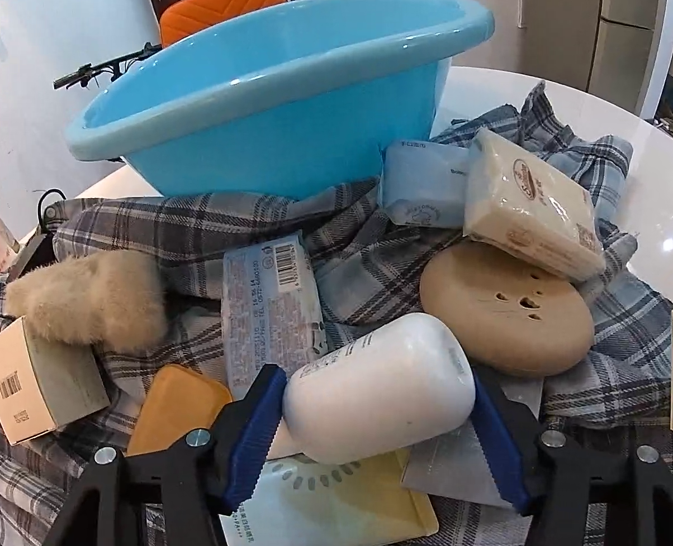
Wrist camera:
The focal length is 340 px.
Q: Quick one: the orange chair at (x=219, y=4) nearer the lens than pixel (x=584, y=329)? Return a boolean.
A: false
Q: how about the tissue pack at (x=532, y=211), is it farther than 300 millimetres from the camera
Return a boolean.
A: false
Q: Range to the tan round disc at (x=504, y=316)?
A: 115 millimetres
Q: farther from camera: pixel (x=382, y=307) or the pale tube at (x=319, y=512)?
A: pixel (x=382, y=307)
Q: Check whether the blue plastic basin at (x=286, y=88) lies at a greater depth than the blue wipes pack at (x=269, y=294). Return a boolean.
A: false
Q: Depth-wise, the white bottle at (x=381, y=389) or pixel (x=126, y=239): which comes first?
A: the white bottle at (x=381, y=389)
